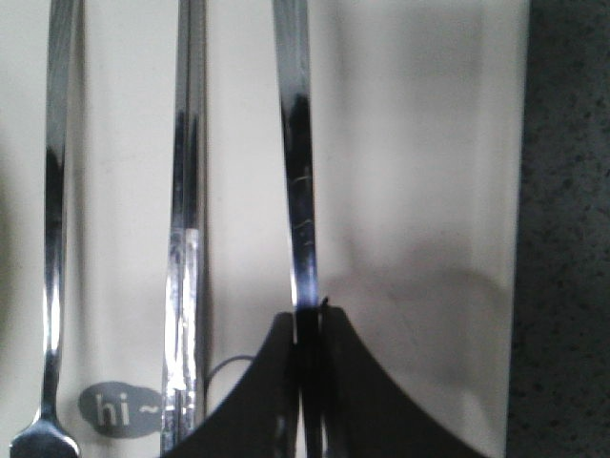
the spot at pixel (60, 288) distance from viewpoint (centimetres) = 15.5
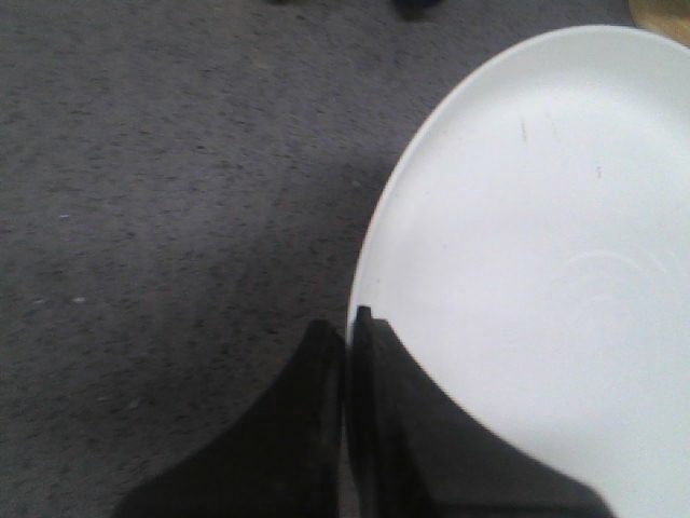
the spot at pixel (344, 494) distance from viewpoint (centimetres) = 24.9
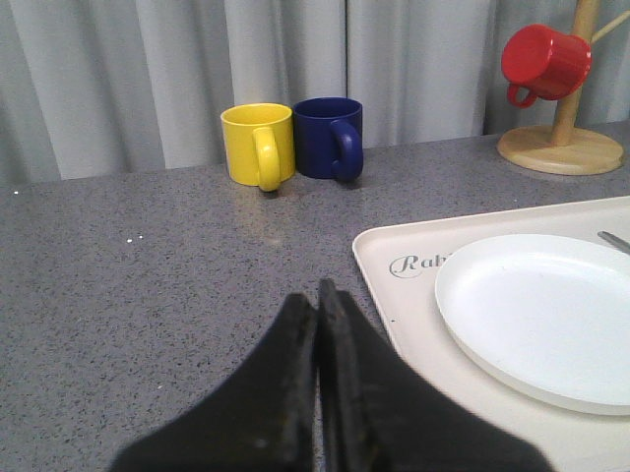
the spot at pixel (33, 145) distance from viewpoint (centimetres) = 65.5
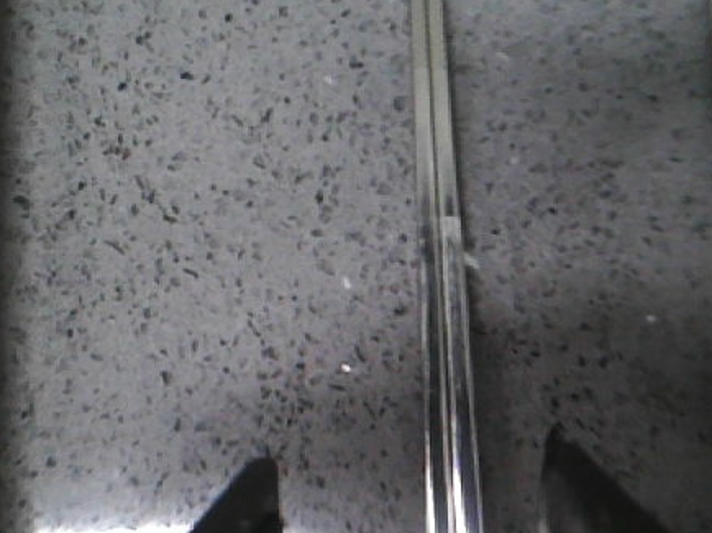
the spot at pixel (629, 200) distance from viewpoint (centimetres) = 18.6
